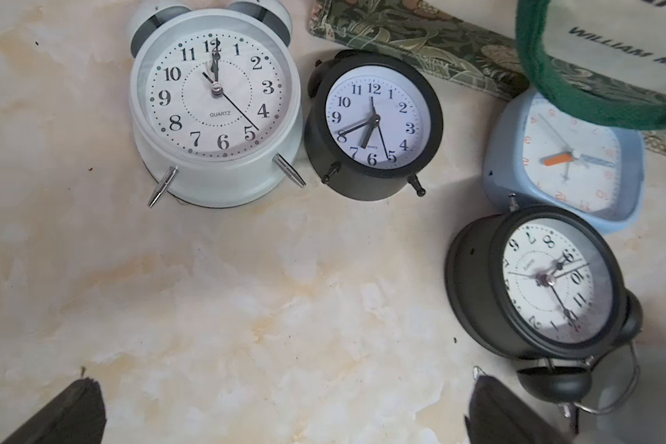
Q: If the goal is to close the gap to the black clock at (375, 115), should the gripper travel up or down in the image?
A: up
Q: How should the black clock at (375, 115) be displaced, using the camera's left/right, up/down and forward/back directions, so that it sits where the white alarm clock at (215, 84) is? (in cm) Positive means left and up and forward.
A: [10.2, 1.4, -2.5]
